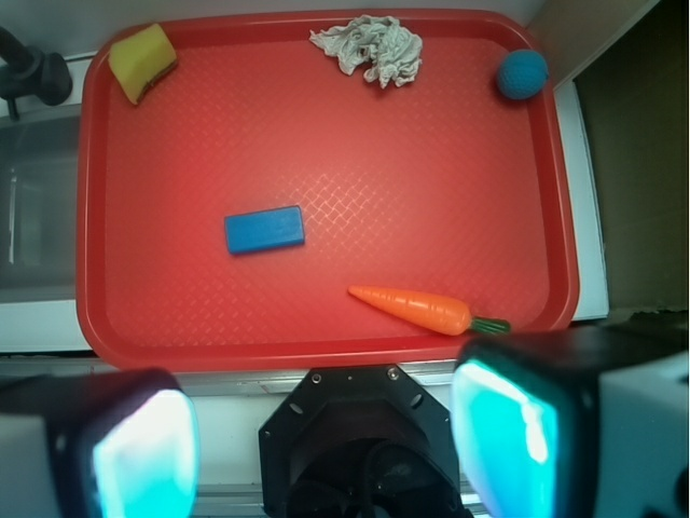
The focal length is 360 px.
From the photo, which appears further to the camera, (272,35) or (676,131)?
(272,35)

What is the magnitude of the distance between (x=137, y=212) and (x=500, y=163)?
31.7 cm

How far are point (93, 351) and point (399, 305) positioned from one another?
0.258 meters

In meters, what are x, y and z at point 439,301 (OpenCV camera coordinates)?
(0.088, 0.030, 0.281)

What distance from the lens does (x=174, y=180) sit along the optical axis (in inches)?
11.75

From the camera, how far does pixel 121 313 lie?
11.32 inches

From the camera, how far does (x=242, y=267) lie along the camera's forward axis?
0.293 m

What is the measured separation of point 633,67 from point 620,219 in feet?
0.413

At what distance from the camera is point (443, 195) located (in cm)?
30.3

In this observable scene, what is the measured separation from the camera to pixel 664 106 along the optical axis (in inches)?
9.26

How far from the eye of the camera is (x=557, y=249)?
29.2cm

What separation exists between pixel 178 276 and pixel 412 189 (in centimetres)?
20.9

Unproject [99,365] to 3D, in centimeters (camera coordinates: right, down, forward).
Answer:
(-19.0, 8.4, 28.6)

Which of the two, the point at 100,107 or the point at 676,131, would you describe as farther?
the point at 100,107

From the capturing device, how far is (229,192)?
11.75 inches

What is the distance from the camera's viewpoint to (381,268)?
0.296 m

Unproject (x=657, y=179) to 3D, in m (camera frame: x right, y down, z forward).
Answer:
(0.256, -0.066, 0.252)

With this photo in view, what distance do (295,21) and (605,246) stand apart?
34.3 centimetres

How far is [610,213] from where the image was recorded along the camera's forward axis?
29.9 centimetres

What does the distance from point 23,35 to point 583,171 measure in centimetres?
53.0
